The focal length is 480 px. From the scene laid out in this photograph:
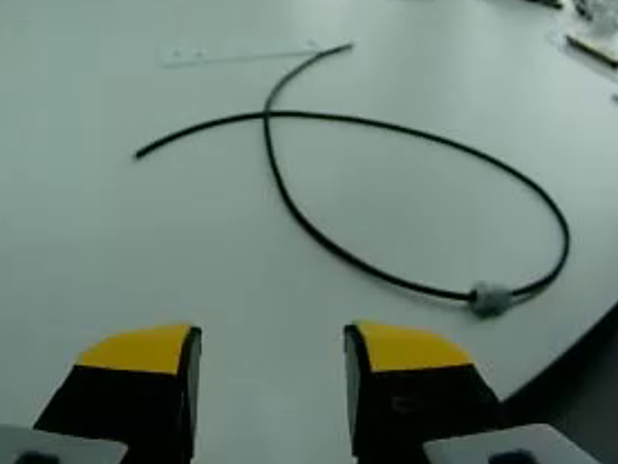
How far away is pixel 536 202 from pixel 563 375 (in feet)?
0.67

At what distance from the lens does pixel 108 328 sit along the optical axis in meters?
0.26

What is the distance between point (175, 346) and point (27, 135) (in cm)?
32.4

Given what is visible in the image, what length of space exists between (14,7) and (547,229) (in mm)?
673

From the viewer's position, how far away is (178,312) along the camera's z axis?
278 mm

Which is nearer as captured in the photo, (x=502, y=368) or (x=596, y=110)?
(x=502, y=368)

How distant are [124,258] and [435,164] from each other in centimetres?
30.5

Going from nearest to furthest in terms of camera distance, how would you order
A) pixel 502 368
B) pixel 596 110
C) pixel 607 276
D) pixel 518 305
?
pixel 502 368 → pixel 518 305 → pixel 607 276 → pixel 596 110

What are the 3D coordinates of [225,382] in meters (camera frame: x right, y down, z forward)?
(-0.045, 0.087, 0.257)

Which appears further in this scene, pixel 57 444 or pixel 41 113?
pixel 41 113

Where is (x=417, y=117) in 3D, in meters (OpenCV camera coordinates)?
(0.124, -0.125, 0.514)

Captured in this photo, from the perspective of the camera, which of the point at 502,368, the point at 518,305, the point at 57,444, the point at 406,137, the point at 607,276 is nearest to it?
the point at 57,444

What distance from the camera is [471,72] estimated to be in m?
0.65

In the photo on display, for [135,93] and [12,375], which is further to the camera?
[135,93]

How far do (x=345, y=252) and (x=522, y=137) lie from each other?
13.26 inches

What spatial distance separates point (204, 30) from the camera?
0.54 metres

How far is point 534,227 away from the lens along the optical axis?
42.3 cm

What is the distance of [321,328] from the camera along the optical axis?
0.30 m

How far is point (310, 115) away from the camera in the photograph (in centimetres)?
45.9

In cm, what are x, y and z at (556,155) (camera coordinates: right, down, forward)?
(31.4, -7.9, 53.8)

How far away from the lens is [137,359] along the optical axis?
0.309 ft

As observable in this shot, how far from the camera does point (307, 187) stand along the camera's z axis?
0.39 meters

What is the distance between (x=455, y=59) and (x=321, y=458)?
61.7cm
